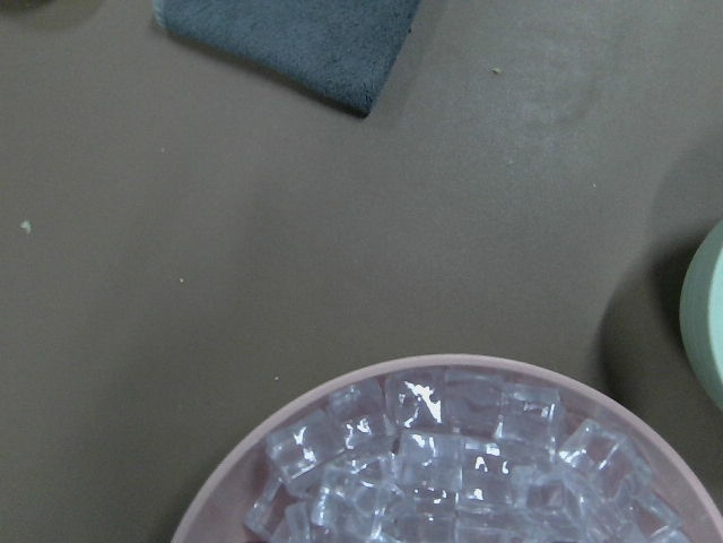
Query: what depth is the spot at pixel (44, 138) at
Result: roughly 26.9 cm
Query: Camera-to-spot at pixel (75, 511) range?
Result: roughly 26.0 cm
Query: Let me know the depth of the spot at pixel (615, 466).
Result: roughly 19.4 cm
